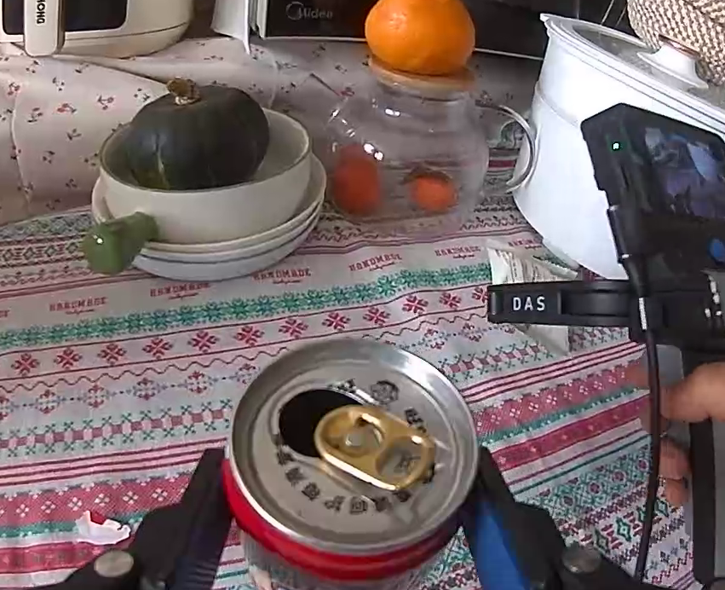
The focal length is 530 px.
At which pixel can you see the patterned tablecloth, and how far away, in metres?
[26,390], 0.252 metres

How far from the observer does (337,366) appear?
0.11 m

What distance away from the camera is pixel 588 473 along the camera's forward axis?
0.891 ft

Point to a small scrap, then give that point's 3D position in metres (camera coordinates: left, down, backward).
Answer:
(100, 527), at (0.121, 0.106, -0.203)

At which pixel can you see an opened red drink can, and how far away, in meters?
(354,484), 0.091 meters

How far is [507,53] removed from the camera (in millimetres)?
473

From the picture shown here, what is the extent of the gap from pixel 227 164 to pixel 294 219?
0.06 meters

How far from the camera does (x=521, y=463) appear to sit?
273mm

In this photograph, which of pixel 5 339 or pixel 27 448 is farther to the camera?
pixel 5 339

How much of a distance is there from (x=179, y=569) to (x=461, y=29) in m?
0.36

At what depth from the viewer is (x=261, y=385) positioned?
10.2 centimetres

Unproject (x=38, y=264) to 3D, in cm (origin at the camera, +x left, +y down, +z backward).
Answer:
(23.7, -2.6, -33.2)

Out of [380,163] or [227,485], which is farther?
[380,163]

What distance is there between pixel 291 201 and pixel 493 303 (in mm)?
160

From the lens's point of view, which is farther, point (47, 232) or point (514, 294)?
point (47, 232)

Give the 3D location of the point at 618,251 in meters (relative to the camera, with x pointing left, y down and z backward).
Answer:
(-0.099, -0.018, -0.185)

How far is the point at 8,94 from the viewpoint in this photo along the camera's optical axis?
362mm

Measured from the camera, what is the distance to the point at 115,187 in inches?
11.64

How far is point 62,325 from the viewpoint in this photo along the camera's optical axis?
29.4 cm

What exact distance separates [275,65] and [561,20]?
26.3cm
